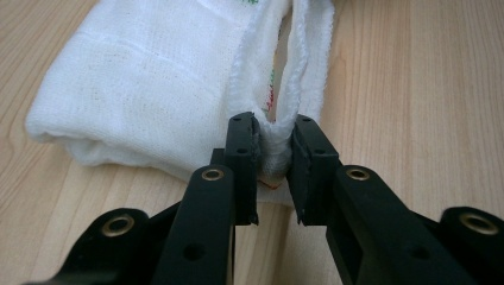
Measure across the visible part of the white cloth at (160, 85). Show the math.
Actual size ≈ 12.6 cm
Edge pixels: (43, 81), (322, 92)
Size in pixels = √((322 − 43)² + (92 − 81)²) = 279 px
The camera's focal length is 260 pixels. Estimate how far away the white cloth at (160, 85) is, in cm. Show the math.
Depth = focal length × actual size / size in pixels = 260 × 12.6 / 279 = 11.7 cm
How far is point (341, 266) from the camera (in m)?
0.069
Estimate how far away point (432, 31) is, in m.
0.156
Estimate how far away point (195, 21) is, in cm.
12.0
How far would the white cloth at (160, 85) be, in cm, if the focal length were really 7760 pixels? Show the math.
Depth = focal length × actual size / size in pixels = 7760 × 12.6 / 279 = 350.5 cm
